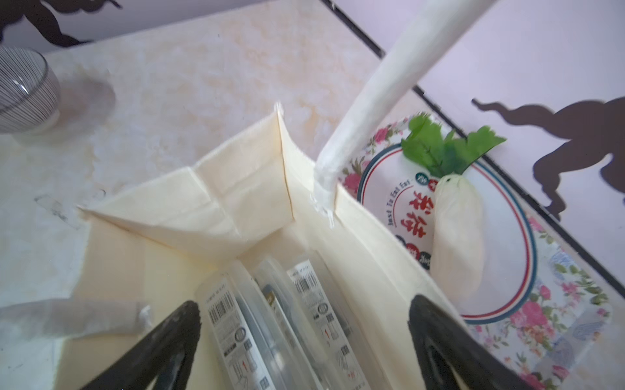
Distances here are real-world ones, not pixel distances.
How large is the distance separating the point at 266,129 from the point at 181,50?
1.181 ft

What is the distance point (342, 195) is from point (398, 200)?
0.631 ft

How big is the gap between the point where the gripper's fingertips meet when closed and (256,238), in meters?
0.127

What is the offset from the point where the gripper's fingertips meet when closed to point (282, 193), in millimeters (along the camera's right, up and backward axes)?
(-20, 46, -91)

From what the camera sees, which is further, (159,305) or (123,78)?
(123,78)

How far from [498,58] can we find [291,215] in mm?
351

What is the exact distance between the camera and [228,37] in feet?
1.322

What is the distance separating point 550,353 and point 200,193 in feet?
1.171

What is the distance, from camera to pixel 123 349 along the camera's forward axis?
0.382 ft

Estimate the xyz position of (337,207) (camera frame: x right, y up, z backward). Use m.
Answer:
(0.018, -0.010, -0.121)

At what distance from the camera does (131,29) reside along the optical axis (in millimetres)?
437

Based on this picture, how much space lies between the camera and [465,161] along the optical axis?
0.903 ft

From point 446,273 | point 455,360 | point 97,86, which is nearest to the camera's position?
point 455,360

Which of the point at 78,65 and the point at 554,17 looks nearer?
the point at 554,17

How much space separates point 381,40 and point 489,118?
0.240m

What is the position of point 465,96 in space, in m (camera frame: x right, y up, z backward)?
(0.259, 0.137, -0.352)

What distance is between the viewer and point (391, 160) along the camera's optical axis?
290 mm

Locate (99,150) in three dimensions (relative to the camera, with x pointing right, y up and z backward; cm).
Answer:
(-26.7, 4.5, -28.5)

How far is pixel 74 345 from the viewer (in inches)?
3.88

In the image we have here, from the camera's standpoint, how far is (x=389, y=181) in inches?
11.12

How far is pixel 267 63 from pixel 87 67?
11.15 inches

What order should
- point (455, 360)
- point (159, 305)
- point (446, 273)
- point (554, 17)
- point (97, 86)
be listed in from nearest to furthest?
point (455, 360), point (159, 305), point (446, 273), point (554, 17), point (97, 86)

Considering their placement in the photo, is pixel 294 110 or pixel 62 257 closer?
pixel 62 257

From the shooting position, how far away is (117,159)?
28.1 cm

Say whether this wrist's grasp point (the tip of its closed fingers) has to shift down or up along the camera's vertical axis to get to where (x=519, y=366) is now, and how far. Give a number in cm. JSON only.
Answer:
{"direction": "down", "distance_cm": 11.2}

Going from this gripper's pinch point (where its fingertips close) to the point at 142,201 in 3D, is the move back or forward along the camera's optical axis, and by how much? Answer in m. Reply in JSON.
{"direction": "forward", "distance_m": 0.037}

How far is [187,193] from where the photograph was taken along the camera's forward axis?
0.141 metres
